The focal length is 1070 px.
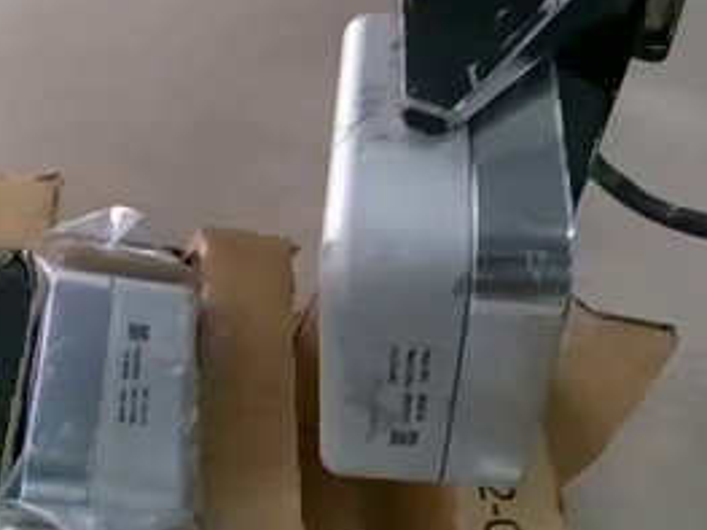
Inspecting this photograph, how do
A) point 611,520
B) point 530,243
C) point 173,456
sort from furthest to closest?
point 611,520, point 173,456, point 530,243

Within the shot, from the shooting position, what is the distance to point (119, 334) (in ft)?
0.536

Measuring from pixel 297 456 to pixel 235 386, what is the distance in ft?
0.051

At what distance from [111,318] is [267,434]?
0.102 feet

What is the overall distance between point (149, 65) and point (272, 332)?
10.0cm

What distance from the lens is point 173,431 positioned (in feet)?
0.513

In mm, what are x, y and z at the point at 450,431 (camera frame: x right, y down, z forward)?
(10, 17, 112)

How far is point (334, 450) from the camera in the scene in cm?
11.6

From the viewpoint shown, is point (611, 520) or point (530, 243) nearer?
point (530, 243)

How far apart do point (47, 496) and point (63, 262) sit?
1.62 inches

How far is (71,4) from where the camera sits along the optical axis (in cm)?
26.1

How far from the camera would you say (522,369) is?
4.12 inches

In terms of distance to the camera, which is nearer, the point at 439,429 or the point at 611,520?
the point at 439,429

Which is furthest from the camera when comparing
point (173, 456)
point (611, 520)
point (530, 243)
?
point (611, 520)

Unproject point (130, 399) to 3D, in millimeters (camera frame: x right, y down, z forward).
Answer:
(-33, 20, 157)

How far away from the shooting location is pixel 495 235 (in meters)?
0.097

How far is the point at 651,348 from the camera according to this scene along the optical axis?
0.190 meters

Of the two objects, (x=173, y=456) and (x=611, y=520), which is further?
(x=611, y=520)

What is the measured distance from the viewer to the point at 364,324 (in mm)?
102

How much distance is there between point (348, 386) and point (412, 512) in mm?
78

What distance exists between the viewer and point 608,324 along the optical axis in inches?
7.42

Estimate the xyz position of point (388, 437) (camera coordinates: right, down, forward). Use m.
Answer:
(0.004, 0.018, 0.113)
